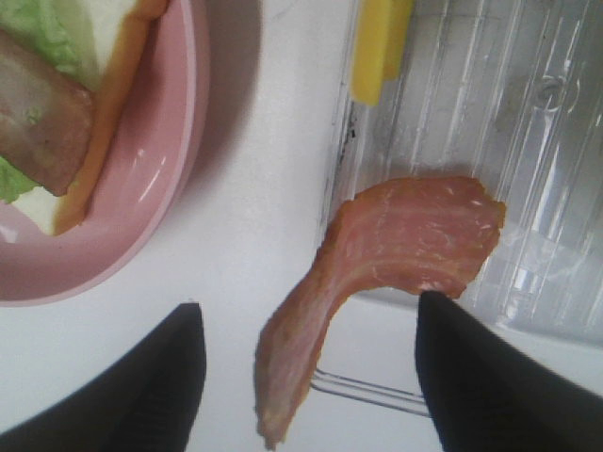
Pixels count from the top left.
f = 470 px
From the gripper's fingertips, what is the position of the sandwich, in m? Axes: x right, y down, z forward.
-0.077, -0.083, 0.037
Where in 3D space is the bread slice, relative to the camera? Use the camera axes x right, y down, z forward and give the answer in m.
-0.060, -0.061, 0.157
